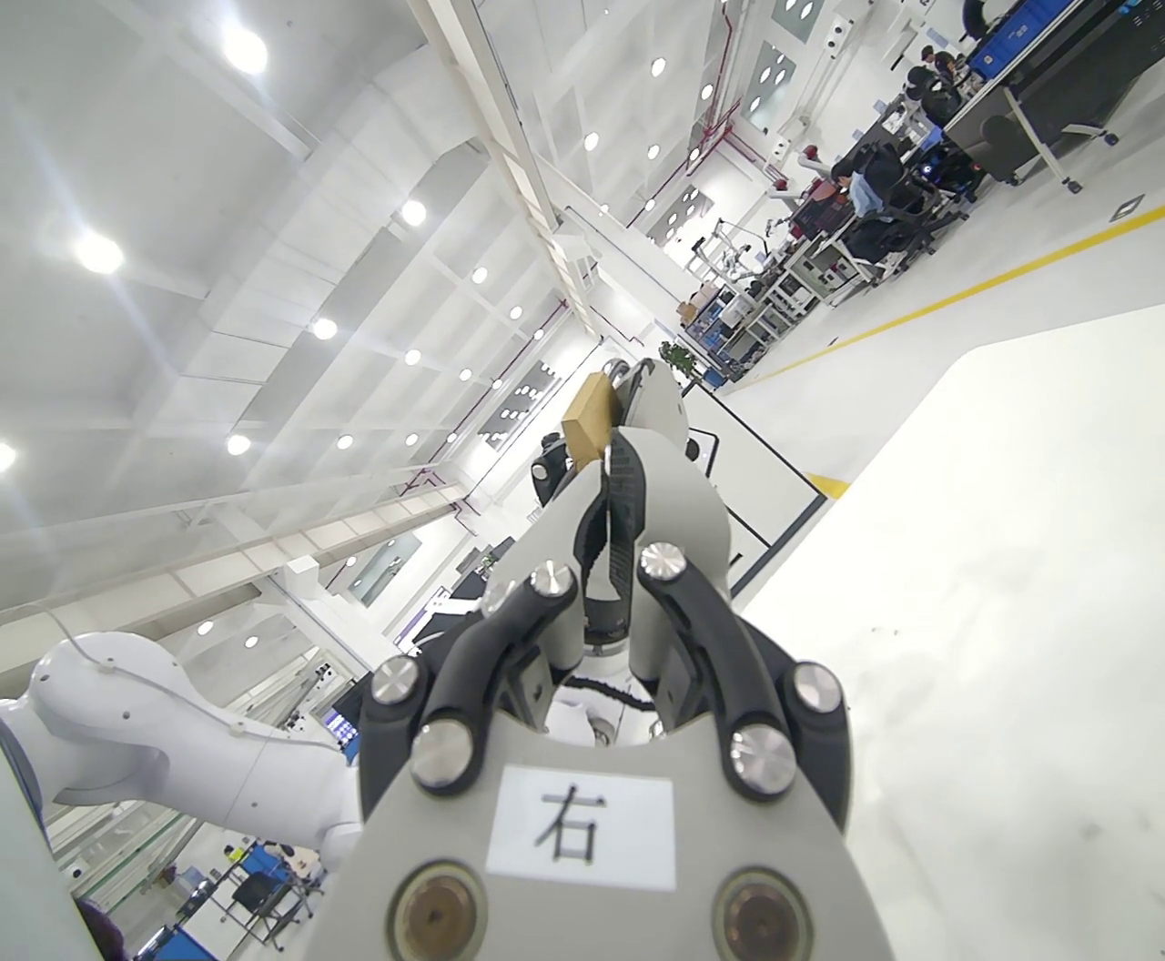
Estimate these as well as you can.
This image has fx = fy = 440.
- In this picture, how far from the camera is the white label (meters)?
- 0.060 m
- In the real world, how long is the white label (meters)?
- 0.026 m
